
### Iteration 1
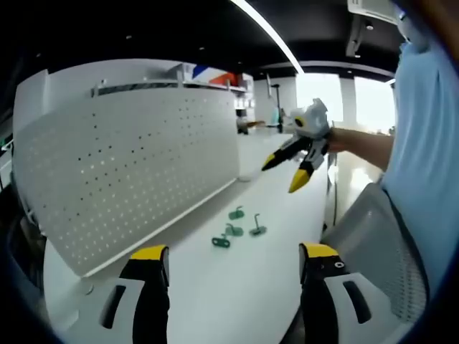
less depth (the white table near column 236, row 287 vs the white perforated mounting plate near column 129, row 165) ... The white table
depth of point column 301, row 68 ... 362.3 centimetres
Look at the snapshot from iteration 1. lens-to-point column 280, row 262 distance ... 26.3 centimetres

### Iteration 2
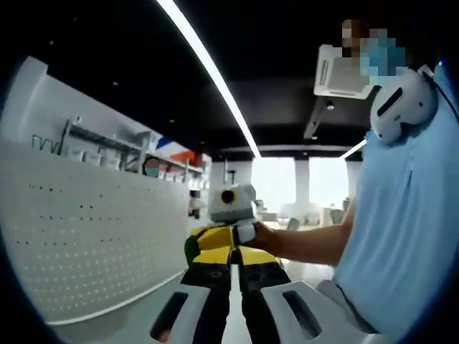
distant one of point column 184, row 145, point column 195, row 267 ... Point column 184, row 145
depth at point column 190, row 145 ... 478.9 centimetres
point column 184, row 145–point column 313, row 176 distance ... 464.6 centimetres
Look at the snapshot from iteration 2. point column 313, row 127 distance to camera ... 366.6 centimetres

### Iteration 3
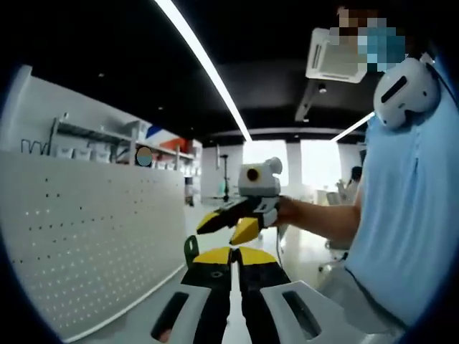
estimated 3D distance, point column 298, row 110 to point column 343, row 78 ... 229.6 centimetres

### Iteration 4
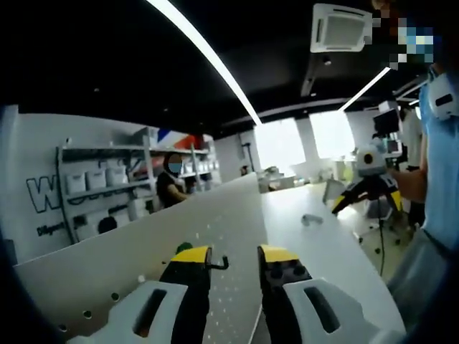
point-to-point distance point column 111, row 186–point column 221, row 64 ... 218.2 centimetres
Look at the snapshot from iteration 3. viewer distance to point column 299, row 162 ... 520.5 centimetres
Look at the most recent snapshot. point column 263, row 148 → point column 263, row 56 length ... 357.5 centimetres
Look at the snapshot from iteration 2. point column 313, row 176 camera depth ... 503.5 centimetres
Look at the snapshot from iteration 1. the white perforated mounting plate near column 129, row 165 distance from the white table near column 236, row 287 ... 33.6 centimetres
